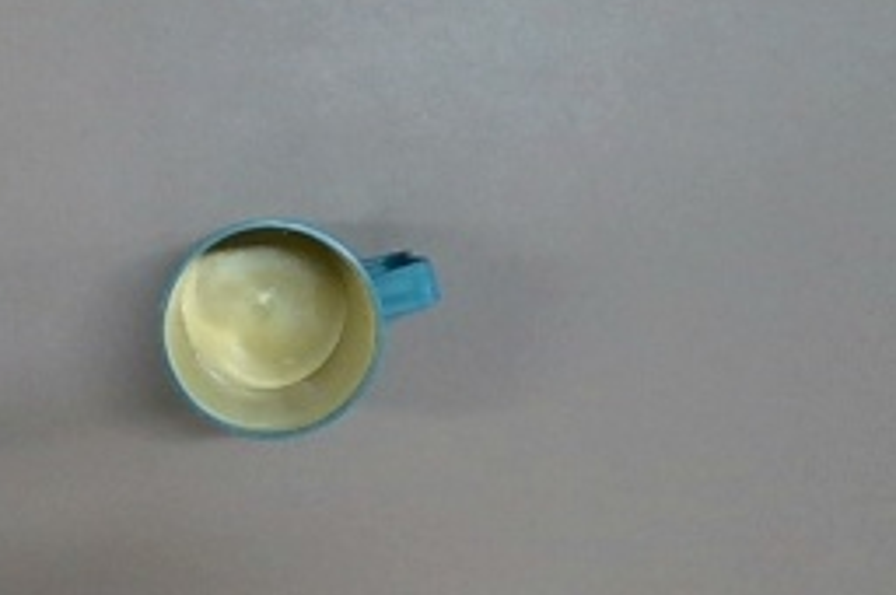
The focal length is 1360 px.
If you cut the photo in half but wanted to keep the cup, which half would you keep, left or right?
Left
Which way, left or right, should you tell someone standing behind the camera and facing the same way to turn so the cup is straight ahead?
Left
